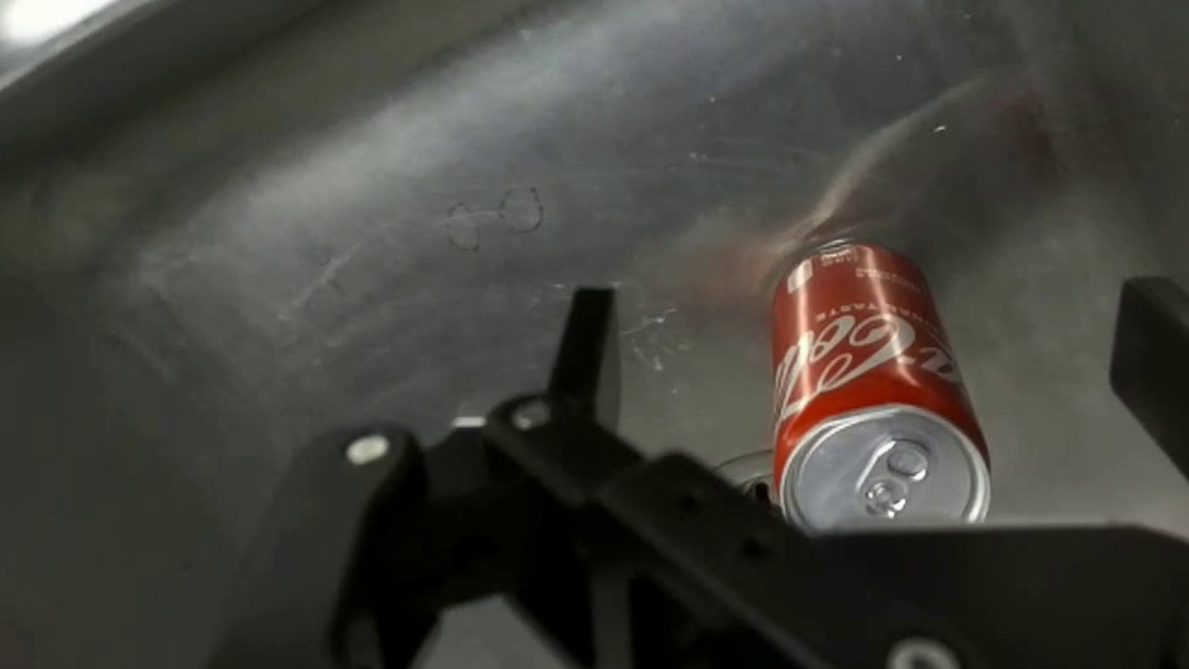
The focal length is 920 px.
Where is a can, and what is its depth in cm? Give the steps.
Location: (878, 433)
Edge pixels: (775, 388), (962, 382)
Size in pixels = √((962 - 775)² + (388 - 382)²) = 187 px
Actual size ≈ 5.3 cm
Distance = focal length × actual size / size in pixels = 920 × 5.3 / 187 = 26.1 cm
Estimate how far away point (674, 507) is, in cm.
9.0
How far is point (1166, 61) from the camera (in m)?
0.216
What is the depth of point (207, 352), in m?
0.350
